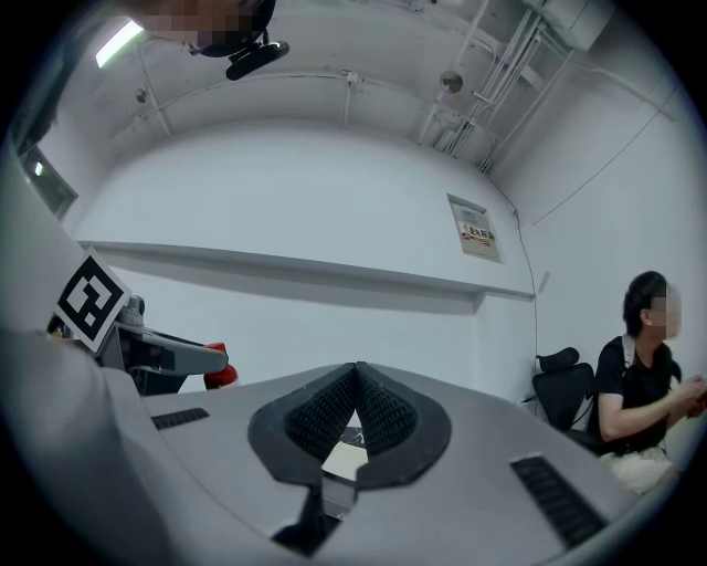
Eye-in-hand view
Question: Pixel (402, 234) vs pixel (291, 261): is the first one nearer the camera?
Answer: no

Question: How long would a straight line from pixel (223, 205) to pixel (229, 173) be in centimeters? A rough figure will do. Say it as you would aloud.
Answer: thirty-three centimetres

Question: Tell me how far into the scene pixel (426, 301) sits, measured from the camera. (Unit: centimeters) A rough figure will do. Say it as you would aloud.
Answer: ninety-seven centimetres

Question: What's the z-distance of pixel (223, 205) from the camera in centimeters? A rough figure will do. Say it as you would aloud.
Answer: seventy-six centimetres

